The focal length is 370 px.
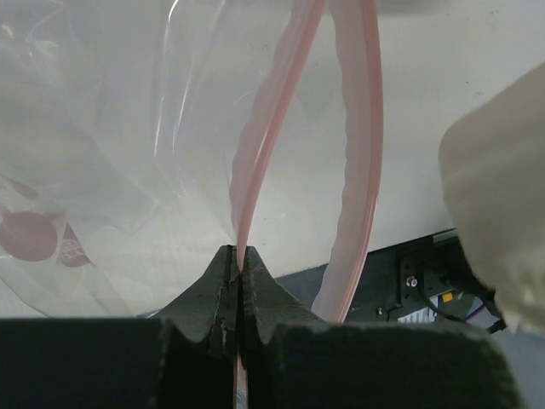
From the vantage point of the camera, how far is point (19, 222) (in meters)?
0.27

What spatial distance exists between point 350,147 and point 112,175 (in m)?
0.25

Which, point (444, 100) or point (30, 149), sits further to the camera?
point (444, 100)

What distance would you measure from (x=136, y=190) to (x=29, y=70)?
12.3cm

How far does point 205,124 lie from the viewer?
324 mm

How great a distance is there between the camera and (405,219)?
0.46 m

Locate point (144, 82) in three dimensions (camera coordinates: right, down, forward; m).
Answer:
(-0.111, -0.105, 0.301)

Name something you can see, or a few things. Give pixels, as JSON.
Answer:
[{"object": "zipper", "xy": [251, 162]}]

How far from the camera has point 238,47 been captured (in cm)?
32.2

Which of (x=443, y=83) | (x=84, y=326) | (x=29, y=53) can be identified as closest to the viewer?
(x=84, y=326)

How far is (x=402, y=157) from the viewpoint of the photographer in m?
0.44

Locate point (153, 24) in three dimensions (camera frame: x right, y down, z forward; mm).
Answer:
(-100, -149, 292)

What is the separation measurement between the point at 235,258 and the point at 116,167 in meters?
0.23

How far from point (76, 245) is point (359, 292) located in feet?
1.07

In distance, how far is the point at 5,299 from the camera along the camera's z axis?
27.8cm

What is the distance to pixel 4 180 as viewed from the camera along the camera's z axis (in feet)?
0.88

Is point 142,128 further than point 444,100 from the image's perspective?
No

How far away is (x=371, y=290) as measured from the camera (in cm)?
45.9
